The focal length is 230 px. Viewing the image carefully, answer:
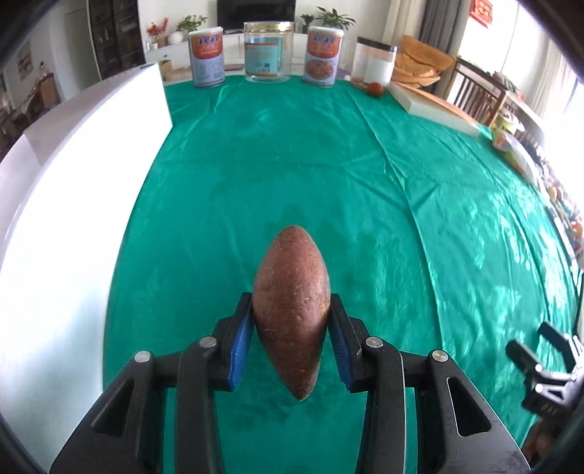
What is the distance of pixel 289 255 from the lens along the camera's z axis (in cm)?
10.8

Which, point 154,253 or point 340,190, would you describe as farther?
point 340,190

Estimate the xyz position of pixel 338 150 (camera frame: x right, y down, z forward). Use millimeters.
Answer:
(55, -102, 233)

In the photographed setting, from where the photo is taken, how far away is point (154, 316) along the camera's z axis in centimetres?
12.9

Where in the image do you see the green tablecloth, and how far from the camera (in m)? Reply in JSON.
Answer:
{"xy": [292, 164], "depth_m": 0.213}

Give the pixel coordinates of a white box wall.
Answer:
[73,190]

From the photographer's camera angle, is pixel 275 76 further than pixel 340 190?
Yes

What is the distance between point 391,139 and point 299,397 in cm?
30.7

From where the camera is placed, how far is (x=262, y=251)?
161mm

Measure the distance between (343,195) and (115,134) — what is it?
0.209m

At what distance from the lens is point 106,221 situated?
0.132m

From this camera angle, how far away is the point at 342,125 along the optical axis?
0.872 feet

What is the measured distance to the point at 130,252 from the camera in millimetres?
152

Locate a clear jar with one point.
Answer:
(268, 51)

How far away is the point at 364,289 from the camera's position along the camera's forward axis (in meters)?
0.150

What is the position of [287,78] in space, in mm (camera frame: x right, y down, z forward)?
(-3, -314, 354)

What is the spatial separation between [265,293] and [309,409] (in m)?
0.081

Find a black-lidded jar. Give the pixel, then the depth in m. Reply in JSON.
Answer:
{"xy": [374, 60], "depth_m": 0.304}

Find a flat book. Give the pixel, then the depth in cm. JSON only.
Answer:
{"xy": [434, 106], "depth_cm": 32.3}

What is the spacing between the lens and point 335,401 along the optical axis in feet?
0.358

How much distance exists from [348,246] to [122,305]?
18.0 cm

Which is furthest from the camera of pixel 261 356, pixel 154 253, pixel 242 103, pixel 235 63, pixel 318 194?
pixel 235 63

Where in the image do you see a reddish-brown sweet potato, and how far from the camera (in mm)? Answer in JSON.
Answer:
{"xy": [292, 288], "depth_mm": 97}
